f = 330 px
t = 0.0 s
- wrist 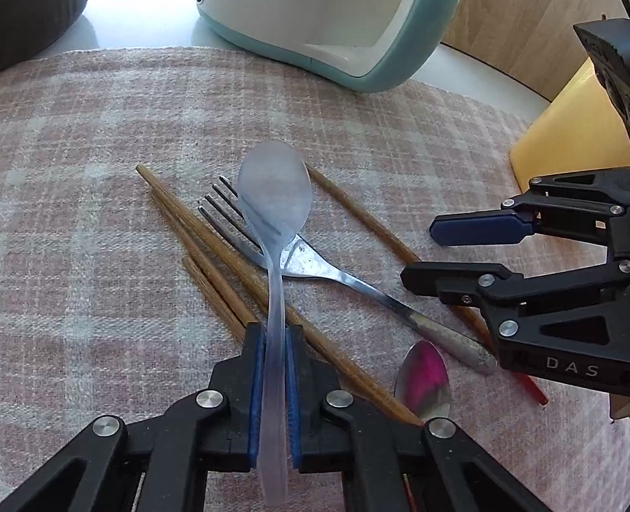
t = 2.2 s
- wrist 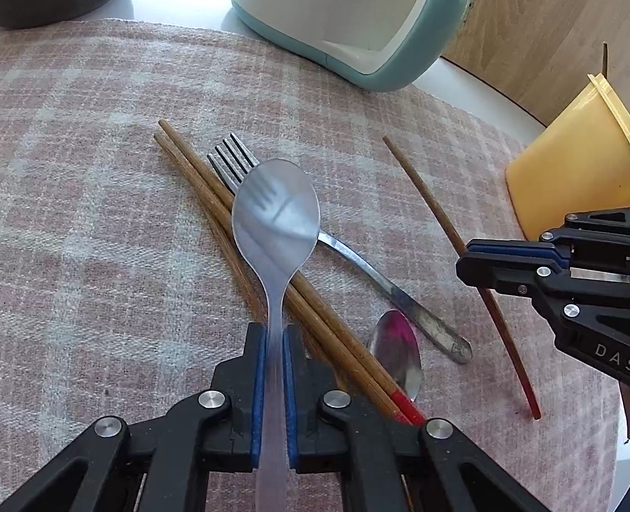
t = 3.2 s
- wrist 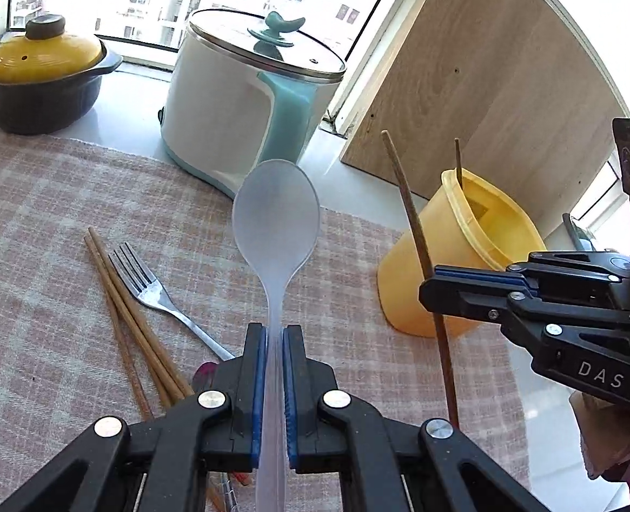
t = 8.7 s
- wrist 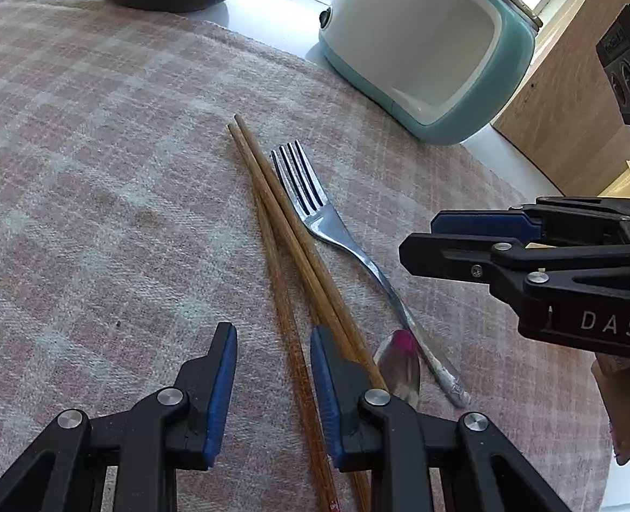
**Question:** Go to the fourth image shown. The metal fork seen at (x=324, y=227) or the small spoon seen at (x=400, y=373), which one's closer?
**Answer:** The small spoon is closer to the camera.

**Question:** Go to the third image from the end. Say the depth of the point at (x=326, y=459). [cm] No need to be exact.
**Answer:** Somewhere near 7 centimeters.

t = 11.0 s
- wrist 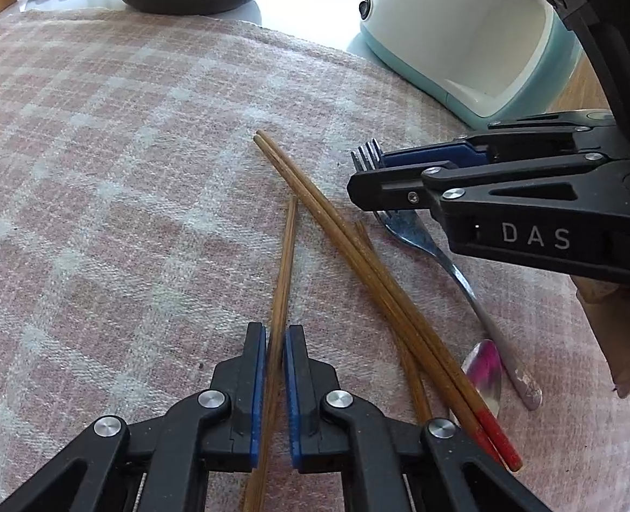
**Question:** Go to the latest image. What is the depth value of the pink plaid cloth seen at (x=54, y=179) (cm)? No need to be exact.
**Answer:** Depth: 13 centimeters.

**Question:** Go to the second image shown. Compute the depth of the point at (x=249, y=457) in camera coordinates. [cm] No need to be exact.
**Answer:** It's about 7 centimeters away.

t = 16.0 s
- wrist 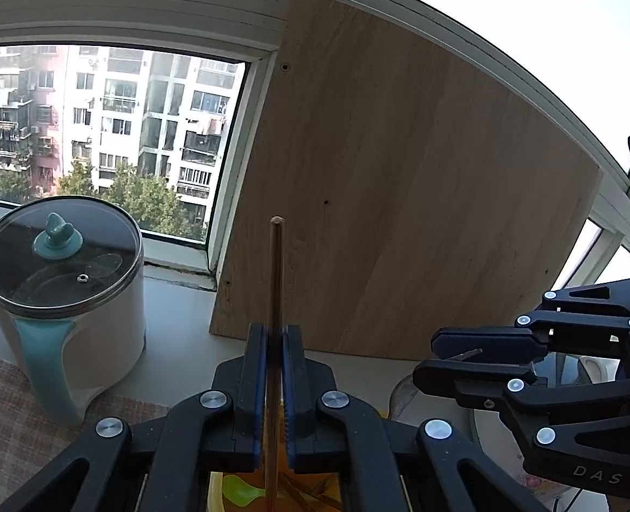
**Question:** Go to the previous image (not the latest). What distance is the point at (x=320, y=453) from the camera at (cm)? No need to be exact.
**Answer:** I'd estimate 7 centimeters.

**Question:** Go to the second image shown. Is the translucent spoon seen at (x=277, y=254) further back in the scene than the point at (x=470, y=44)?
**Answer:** No.

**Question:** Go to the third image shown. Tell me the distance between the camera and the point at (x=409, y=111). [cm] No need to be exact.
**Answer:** Somewhere near 43 centimeters.

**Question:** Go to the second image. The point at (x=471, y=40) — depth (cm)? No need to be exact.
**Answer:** Depth: 32 centimeters.

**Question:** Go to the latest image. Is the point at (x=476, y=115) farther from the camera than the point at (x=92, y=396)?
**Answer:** Yes.

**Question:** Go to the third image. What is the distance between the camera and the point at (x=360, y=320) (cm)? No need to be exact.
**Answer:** Approximately 31 centimeters.

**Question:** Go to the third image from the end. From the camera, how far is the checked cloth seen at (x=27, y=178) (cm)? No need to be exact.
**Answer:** It's roughly 12 centimeters from the lens.

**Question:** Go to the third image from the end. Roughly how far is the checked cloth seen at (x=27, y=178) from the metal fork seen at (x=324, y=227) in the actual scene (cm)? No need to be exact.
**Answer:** approx 16 centimeters

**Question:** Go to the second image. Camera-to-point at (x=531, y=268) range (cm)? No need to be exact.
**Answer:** 13 centimeters or so.

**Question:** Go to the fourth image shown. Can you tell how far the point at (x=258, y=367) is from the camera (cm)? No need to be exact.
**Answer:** I'd estimate 13 centimeters.

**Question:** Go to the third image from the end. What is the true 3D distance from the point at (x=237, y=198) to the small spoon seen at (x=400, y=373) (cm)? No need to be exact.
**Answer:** I'd say 12 centimeters.

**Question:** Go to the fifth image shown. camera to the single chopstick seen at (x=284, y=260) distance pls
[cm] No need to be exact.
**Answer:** I'd say 14 centimeters.

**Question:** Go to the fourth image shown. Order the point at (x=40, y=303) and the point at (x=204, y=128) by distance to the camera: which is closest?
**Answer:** Closer: the point at (x=40, y=303)

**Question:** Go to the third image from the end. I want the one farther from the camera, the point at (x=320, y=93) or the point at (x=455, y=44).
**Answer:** The point at (x=320, y=93) is further away.

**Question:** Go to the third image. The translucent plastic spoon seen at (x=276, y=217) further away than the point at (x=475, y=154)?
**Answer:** No.

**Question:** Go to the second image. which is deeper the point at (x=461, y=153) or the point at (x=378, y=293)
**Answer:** The farther one is the point at (x=461, y=153).

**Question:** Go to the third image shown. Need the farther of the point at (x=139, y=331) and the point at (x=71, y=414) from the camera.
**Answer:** The point at (x=139, y=331) is further away.

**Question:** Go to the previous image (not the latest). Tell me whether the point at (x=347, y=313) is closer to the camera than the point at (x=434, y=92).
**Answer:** Yes.

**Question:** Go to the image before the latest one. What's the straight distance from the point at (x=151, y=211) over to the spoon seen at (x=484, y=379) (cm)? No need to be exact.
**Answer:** It's about 17 centimeters.

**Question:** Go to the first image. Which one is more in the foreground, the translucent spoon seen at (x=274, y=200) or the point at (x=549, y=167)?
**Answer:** The translucent spoon seen at (x=274, y=200) is nearer the lens.

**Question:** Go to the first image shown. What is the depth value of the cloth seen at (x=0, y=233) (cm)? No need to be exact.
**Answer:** Around 10 centimeters.

